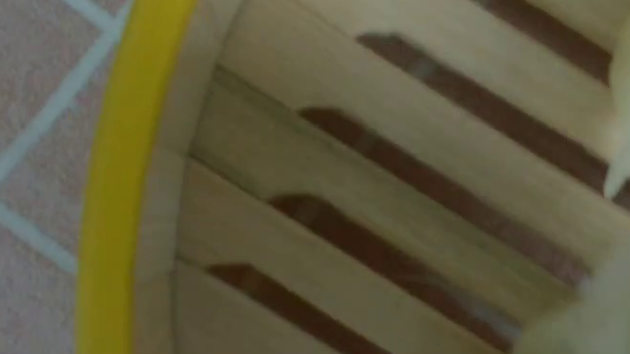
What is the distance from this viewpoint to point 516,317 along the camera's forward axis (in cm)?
13.3

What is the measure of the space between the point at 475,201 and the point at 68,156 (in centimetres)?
7.8

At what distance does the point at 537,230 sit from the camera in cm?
13.5

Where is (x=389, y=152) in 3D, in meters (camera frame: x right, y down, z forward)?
(0.012, -0.004, 0.138)

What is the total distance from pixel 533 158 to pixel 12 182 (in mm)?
96

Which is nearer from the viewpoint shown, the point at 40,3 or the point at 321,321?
the point at 321,321

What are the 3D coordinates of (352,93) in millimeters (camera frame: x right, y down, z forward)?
(6, -13, 138)

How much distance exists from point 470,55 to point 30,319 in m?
0.096

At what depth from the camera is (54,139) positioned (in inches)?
6.57

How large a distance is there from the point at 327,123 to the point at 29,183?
0.210 feet

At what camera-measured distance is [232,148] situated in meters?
0.138

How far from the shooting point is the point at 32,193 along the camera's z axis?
16.7 cm

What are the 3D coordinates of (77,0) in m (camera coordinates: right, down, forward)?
(-0.044, -0.033, 0.167)

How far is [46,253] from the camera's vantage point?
0.546ft

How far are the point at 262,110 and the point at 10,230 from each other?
61mm

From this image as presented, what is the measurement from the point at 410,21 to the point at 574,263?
0.045m

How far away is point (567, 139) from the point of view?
137 millimetres

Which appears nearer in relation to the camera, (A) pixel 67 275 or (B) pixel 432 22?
(B) pixel 432 22

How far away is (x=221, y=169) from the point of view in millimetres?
138

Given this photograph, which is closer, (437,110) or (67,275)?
(437,110)

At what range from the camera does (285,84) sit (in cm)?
13.8
